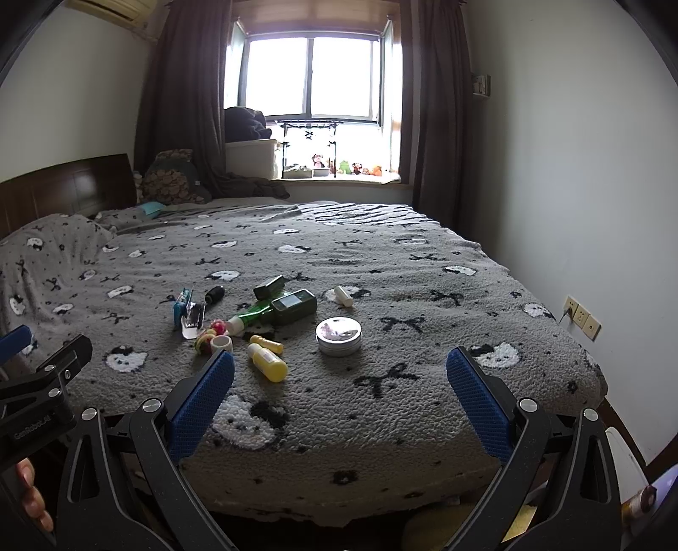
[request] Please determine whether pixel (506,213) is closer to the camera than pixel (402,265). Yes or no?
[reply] No.
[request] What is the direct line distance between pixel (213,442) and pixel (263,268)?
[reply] My estimate is 47.0 centimetres.
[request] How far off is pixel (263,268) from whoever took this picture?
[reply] Approximately 65.0 centimetres.
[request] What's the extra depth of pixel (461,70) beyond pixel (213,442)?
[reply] By about 107.1 centimetres.
